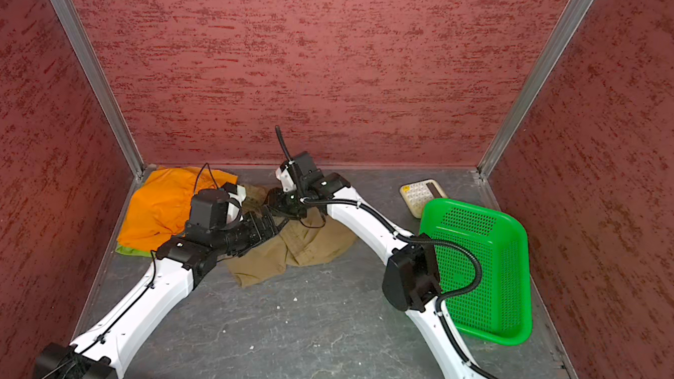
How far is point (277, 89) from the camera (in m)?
1.048
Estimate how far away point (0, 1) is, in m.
0.695
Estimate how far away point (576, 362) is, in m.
0.879
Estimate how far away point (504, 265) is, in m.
0.982
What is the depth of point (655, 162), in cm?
68.7
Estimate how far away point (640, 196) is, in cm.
71.8
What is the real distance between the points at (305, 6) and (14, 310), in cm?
91.0
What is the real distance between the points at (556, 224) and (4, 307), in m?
1.275
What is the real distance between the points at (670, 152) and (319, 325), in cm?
77.5
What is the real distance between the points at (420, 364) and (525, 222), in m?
0.549
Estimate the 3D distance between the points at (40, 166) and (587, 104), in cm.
126.4
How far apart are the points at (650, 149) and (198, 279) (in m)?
0.883
